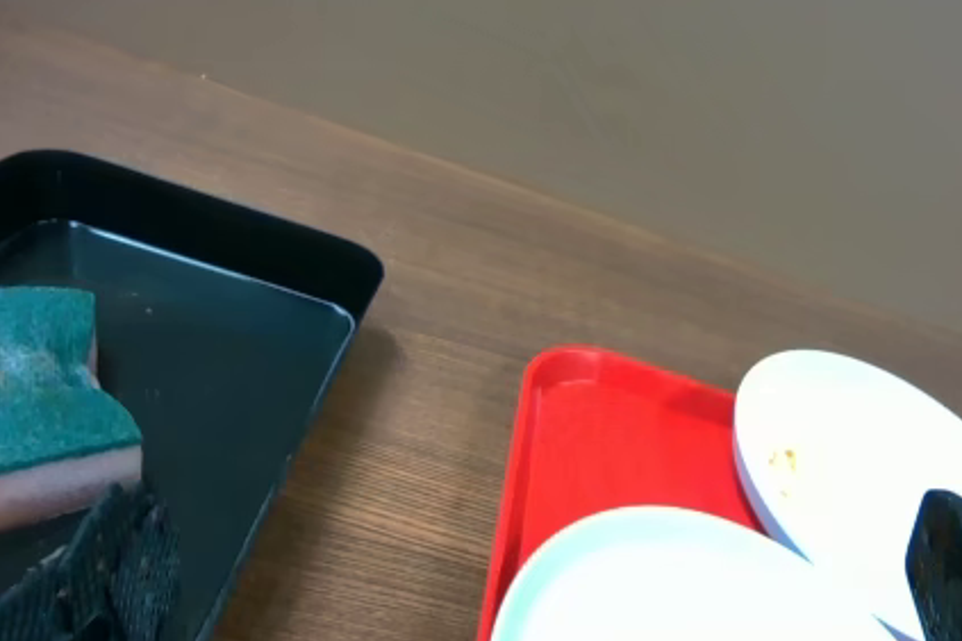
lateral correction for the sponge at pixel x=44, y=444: left: 16.1 centimeters
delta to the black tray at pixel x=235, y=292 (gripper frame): left: 15.6 centimeters / down: 10.1 centimeters / forward: 26.1 centimeters
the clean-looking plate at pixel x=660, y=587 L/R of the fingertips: right
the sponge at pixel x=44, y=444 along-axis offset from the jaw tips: 11.7 centimeters
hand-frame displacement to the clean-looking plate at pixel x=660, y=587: right: 4.9 centimeters / down: 17.9 centimeters / forward: 14.6 centimeters
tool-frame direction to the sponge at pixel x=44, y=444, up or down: down
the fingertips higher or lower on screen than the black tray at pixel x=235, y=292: lower
